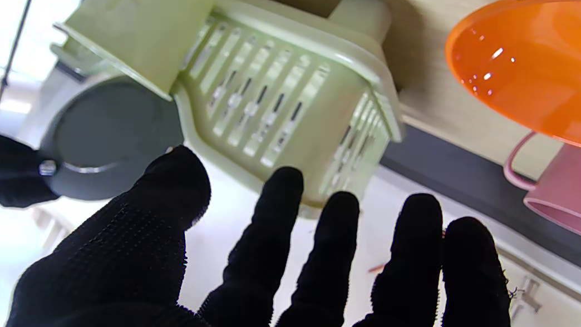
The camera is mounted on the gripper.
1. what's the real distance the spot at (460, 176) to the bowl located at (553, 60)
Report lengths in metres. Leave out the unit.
0.416
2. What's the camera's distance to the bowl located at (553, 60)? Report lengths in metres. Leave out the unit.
0.192
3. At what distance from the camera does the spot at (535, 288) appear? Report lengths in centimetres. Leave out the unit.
48.3
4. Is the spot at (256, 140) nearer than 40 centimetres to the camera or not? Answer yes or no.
Yes
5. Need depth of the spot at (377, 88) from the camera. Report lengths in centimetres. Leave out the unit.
27.0
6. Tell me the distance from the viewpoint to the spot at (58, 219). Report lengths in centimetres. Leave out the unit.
101.9
